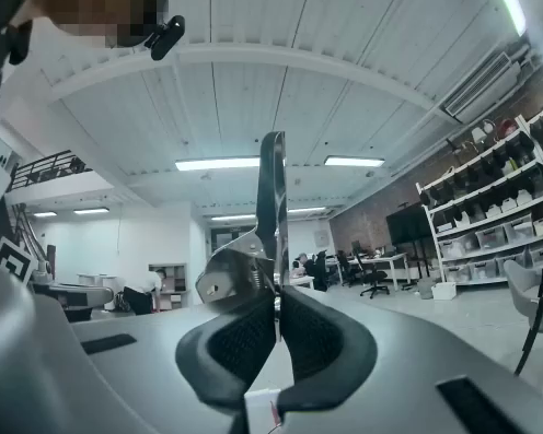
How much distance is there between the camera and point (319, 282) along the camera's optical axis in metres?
3.140

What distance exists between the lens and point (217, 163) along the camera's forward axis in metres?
2.032

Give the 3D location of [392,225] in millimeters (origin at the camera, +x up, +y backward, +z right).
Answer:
(-243, -3241, 2766)

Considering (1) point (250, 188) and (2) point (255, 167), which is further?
(1) point (250, 188)

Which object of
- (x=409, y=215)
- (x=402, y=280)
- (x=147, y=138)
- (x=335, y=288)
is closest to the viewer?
(x=147, y=138)

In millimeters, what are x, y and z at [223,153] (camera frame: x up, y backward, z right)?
(995, -2462, -765)

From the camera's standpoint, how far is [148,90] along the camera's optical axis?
1213 millimetres

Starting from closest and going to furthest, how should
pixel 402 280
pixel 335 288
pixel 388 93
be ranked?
pixel 388 93 → pixel 402 280 → pixel 335 288

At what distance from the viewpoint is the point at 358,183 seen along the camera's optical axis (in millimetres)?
4231

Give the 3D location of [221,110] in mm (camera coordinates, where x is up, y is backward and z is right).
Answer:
(1237, -1691, -606)

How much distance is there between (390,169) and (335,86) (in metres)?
2.981

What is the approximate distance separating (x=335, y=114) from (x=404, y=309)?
120.88 inches

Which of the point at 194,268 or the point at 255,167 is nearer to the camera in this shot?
the point at 255,167

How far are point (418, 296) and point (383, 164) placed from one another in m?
2.918

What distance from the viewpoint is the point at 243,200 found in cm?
449.0

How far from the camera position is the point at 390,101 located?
5.237 ft

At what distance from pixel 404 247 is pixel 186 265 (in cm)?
494.7

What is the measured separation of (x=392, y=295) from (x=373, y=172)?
2.508 meters

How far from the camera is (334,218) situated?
5417mm

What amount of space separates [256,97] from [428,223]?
3.561 m

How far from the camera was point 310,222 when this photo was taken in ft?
17.595

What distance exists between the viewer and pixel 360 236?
474.9 cm

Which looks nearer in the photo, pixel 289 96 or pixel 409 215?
pixel 289 96
